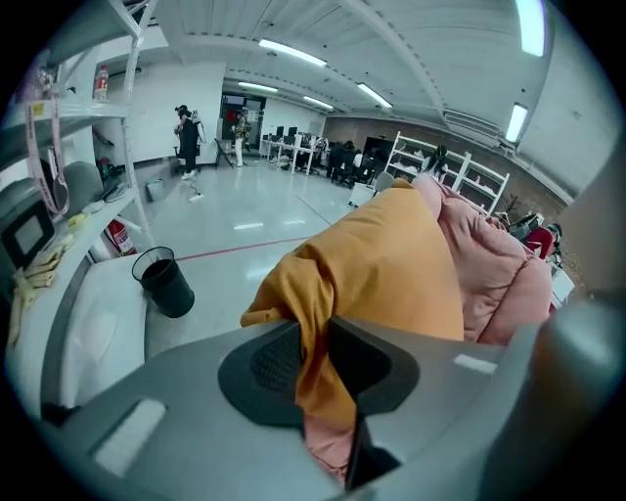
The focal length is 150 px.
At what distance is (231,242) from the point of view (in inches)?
47.37

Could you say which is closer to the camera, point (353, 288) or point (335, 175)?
point (353, 288)

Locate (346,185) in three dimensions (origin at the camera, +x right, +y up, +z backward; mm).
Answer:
(960, 1856, -4222)

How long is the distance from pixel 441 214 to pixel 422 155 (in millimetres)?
4421

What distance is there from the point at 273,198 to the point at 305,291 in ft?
7.620

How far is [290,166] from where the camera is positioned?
416.8cm

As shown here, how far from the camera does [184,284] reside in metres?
0.625

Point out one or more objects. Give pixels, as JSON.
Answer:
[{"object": "orange cushion", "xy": [391, 263]}, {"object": "pink seat", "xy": [489, 263]}]

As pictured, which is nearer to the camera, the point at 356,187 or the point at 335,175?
the point at 356,187

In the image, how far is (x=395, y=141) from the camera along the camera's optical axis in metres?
3.334

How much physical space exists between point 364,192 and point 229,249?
87.74 inches

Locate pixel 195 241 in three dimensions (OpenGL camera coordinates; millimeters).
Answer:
(-1058, 47, -1090)

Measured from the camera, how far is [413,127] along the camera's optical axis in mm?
3194

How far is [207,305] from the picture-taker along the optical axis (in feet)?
2.365

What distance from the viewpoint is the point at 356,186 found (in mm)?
2492

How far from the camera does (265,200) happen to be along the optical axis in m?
2.073

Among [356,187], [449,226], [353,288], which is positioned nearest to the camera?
[353,288]

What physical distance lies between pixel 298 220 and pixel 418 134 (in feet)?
15.073
